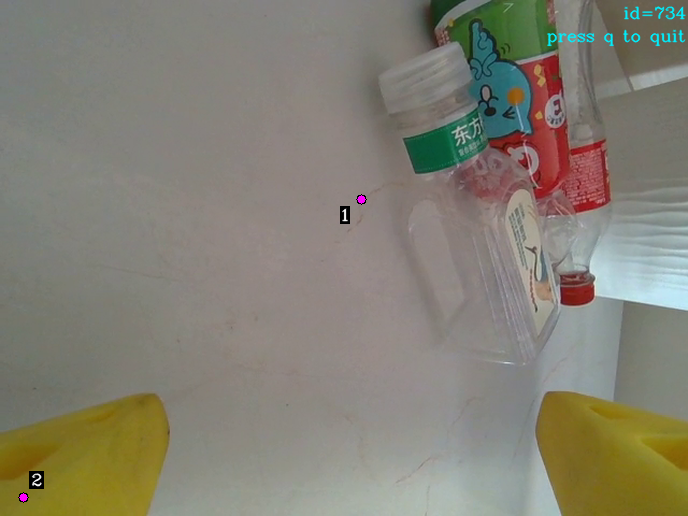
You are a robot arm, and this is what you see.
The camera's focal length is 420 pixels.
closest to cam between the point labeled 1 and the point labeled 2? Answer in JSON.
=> {"estimate": "point labeled 2"}
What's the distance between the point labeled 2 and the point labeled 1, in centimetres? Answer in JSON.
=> {"estimate_cm": 17}
